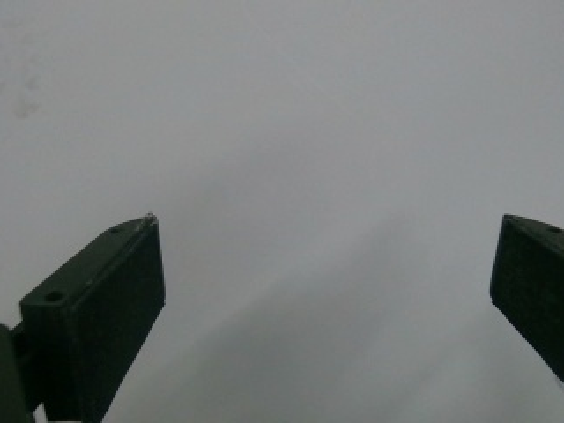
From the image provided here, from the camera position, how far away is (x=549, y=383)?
118 mm

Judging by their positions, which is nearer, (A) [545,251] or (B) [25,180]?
(A) [545,251]

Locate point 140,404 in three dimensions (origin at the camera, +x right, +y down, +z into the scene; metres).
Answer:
(-0.046, 0.062, 0.123)

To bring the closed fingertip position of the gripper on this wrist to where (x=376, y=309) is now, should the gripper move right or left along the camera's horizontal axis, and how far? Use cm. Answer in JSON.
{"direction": "right", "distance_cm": 2.3}

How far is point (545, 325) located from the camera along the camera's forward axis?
0.258 feet

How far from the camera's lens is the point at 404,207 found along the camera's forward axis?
15.7 centimetres

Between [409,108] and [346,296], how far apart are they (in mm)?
104

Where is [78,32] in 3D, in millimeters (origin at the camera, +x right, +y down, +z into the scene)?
(-129, -113, 242)

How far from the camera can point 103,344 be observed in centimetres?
6.9

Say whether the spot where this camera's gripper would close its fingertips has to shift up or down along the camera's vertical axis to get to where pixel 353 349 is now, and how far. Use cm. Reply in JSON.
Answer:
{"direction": "down", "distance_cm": 3.9}

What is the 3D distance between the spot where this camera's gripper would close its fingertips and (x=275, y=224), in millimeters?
45

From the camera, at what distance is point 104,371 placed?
0.227ft

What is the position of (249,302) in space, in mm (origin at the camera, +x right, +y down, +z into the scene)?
(-12, 33, 139)

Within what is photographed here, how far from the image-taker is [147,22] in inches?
9.62

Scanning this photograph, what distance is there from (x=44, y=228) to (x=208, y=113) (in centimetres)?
9.1

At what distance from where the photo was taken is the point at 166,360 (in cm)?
13.0

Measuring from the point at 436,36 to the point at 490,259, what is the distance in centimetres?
14.2

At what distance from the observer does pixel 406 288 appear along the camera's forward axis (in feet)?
0.453

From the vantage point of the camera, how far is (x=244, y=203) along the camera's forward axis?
0.163 metres

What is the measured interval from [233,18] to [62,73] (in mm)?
107

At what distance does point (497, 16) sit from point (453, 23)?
2.7cm

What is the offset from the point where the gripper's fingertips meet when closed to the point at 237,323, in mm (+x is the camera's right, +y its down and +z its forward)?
(-27, 32, 22)

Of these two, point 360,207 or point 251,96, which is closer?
point 360,207

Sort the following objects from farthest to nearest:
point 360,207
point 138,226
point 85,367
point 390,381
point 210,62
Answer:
point 210,62
point 360,207
point 390,381
point 138,226
point 85,367

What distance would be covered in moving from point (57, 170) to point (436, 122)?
0.181 meters

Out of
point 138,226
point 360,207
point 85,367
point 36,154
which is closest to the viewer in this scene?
point 85,367

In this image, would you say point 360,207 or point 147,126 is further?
point 147,126
